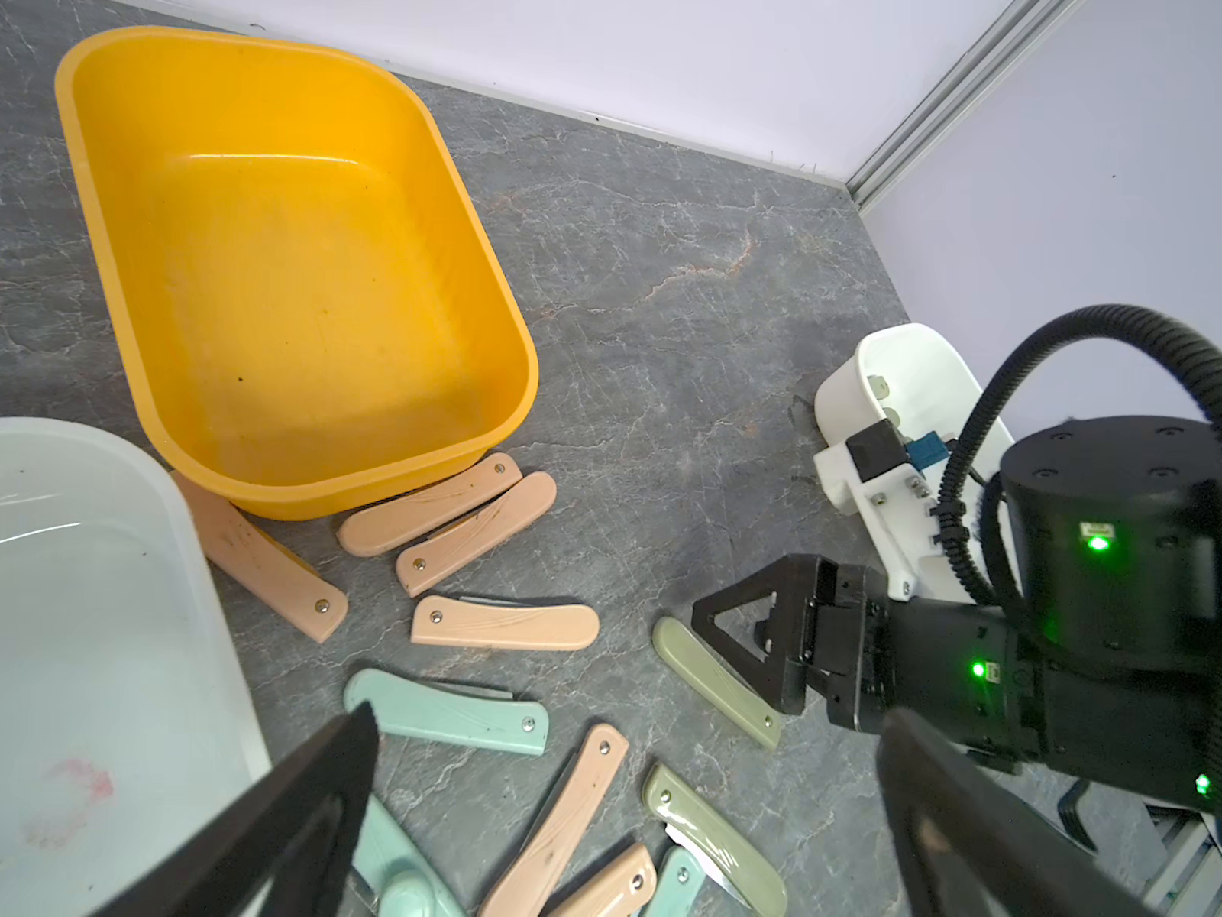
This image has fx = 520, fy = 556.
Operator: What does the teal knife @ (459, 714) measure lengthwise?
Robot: 0.097 meters
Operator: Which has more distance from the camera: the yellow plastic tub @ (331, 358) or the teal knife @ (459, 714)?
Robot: the yellow plastic tub
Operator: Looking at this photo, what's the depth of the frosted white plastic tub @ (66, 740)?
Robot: 0.195 meters
